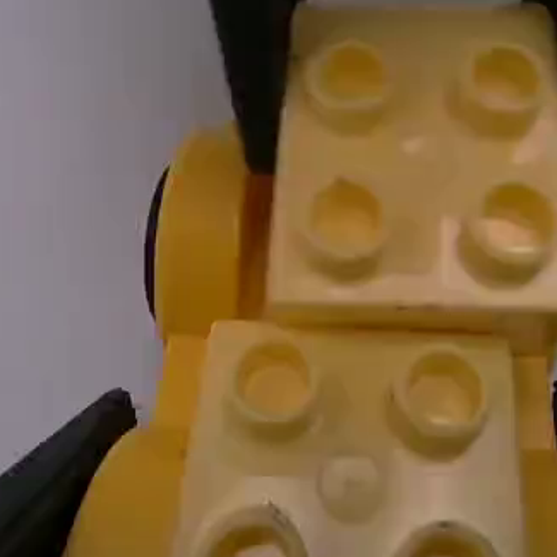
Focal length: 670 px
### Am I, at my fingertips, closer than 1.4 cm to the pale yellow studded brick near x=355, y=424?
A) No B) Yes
A

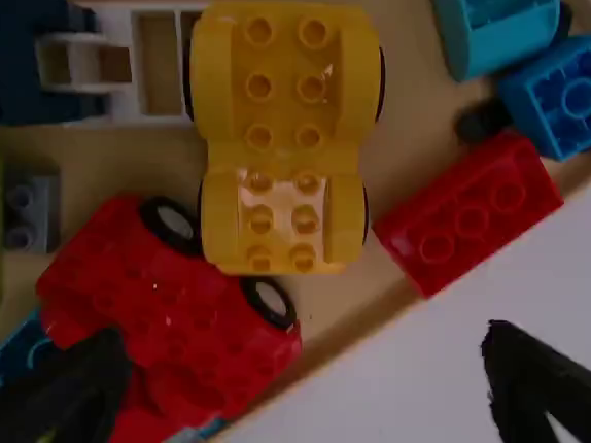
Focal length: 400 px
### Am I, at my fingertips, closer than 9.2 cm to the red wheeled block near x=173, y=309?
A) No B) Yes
B

